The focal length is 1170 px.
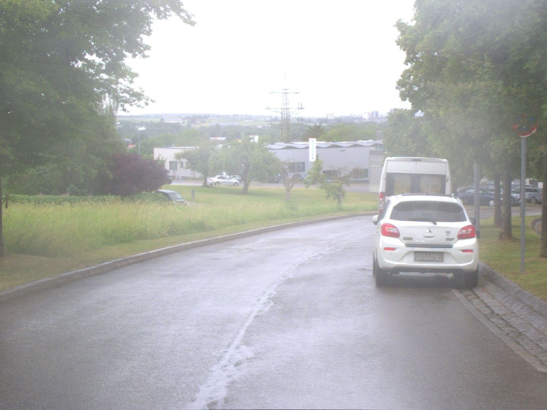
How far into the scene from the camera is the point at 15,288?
1676 centimetres

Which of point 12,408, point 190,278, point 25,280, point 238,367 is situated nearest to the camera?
point 12,408

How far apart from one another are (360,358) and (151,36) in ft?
33.0

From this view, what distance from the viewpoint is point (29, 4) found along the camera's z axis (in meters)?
15.6

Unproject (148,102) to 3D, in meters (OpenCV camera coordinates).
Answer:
(-2.51, -2.05, 23.65)

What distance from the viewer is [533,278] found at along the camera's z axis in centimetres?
1768

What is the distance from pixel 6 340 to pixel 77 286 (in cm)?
649

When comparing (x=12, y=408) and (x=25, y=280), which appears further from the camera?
(x=25, y=280)

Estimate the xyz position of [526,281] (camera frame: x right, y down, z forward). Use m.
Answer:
(3.71, 1.12, 17.17)

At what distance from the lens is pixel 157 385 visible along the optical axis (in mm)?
9244

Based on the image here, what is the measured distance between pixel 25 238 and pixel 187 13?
6336mm

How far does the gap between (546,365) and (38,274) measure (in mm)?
10316

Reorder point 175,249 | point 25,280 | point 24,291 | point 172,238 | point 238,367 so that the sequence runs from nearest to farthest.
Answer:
point 238,367, point 24,291, point 25,280, point 175,249, point 172,238

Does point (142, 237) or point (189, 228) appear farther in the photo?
point (189, 228)

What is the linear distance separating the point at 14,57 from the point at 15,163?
142 inches

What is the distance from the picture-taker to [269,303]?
1596 cm

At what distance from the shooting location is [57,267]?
19.8m

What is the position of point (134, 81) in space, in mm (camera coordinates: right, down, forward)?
(-2836, -2518, 23957)

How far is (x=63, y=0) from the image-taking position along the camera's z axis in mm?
18174

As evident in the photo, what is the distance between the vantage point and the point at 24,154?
20077 mm

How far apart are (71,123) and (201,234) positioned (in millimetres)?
14104

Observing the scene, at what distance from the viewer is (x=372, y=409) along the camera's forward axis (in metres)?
8.27

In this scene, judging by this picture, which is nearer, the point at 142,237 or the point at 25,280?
the point at 25,280
